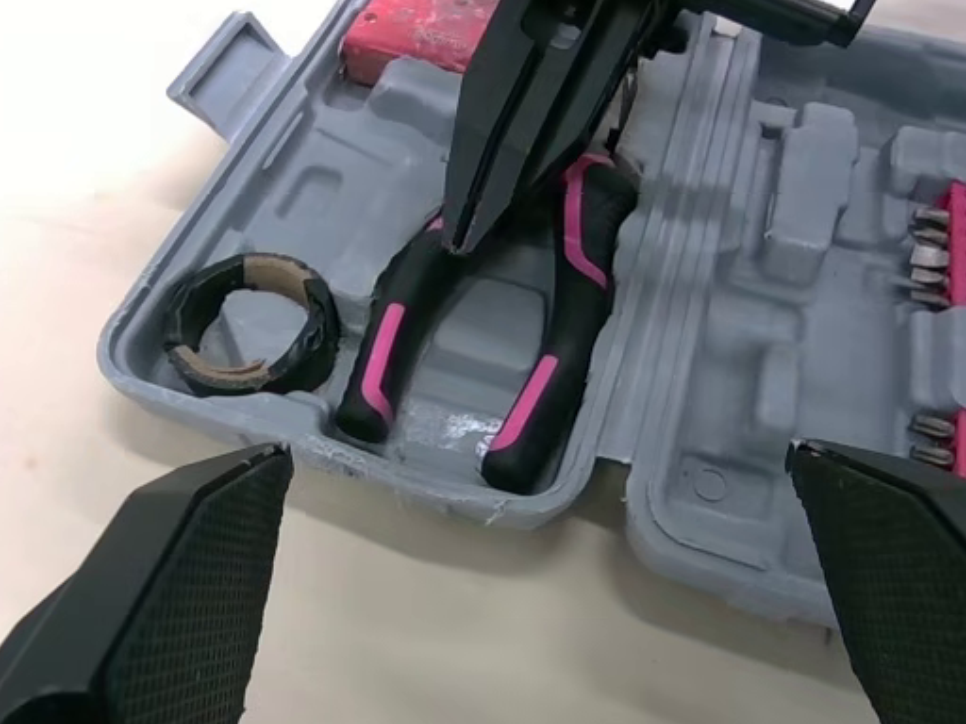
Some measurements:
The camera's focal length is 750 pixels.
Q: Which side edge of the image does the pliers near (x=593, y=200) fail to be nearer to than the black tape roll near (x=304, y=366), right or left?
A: left
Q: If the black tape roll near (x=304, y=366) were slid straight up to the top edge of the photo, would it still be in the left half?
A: yes
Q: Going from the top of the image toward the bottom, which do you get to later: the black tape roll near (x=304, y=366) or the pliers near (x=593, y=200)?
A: the black tape roll
